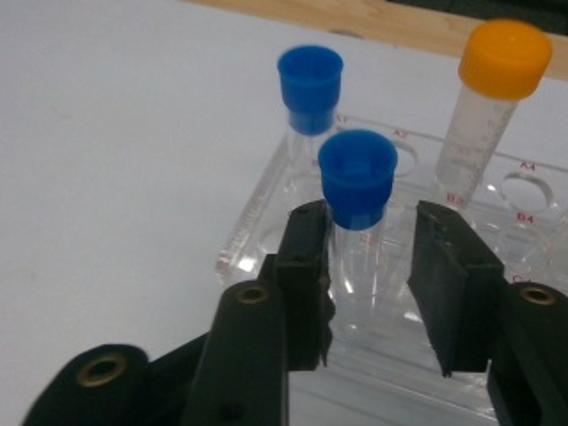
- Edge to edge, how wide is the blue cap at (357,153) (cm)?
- 1.4 cm
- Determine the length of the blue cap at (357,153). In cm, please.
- 2.2 cm
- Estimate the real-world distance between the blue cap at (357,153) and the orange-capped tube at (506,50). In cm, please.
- 4.9 cm
